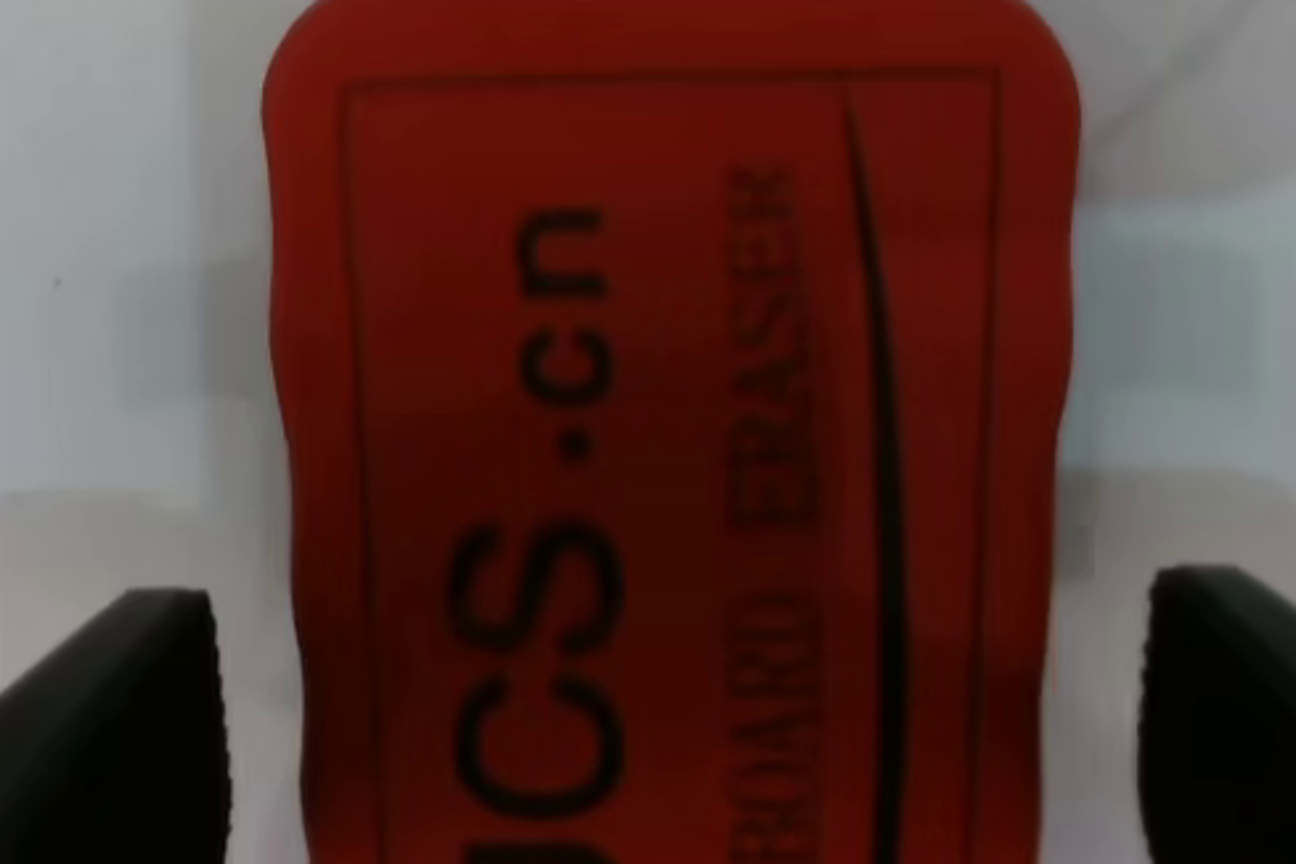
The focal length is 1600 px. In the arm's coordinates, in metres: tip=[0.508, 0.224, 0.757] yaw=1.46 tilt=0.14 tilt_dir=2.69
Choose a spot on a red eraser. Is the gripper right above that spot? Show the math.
Red eraser: at (671, 253)
Where the gripper would land: (685, 630)
Gap right in the image ≈ -0.002 m
Gap up in the image ≈ 0.032 m
Image right, in the arm's axes = (cos(yaw), sin(yaw)) = (cos(1.46), sin(1.46)) = (0.111, 0.994)
Image up, in the arm's axes = (-sin(yaw), cos(yaw)) = (-0.994, 0.111)
Move = gap right × image right + gap up × image up = -0.002 × (0.111, 0.994) + 0.032 × (-0.994, 0.111) = (-0.032, 0.002) m
Goal = tip + move = (0.508, 0.224) + (-0.032, 0.002) = (0.476, 0.226) m
Length of the move = √((-0.032)² + 0.002²) = 0.032 m
Lined up (within 0.02 m)? 0.032 ≥ 0.02, so no
